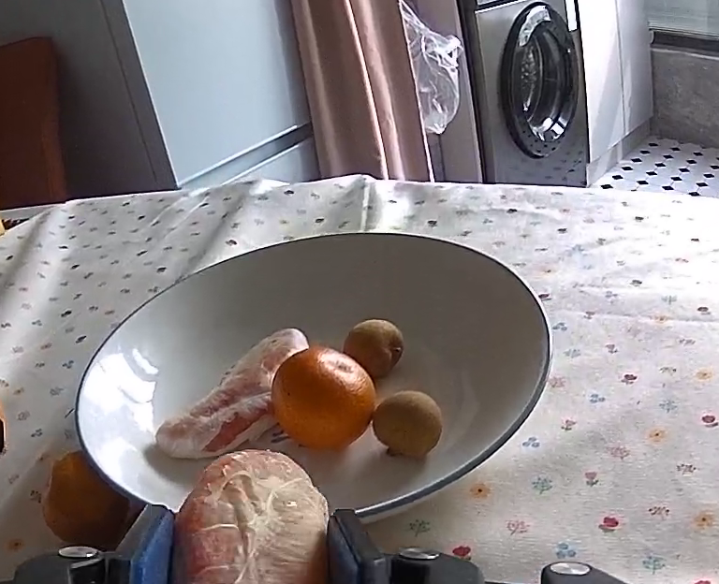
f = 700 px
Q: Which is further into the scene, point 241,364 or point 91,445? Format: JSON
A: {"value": "point 241,364"}
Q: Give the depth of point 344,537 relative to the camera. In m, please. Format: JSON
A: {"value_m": 0.11}
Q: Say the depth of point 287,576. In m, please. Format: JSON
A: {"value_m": 0.11}
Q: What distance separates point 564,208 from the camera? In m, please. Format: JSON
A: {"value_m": 0.47}
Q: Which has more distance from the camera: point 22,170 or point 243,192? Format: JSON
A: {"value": "point 22,170"}
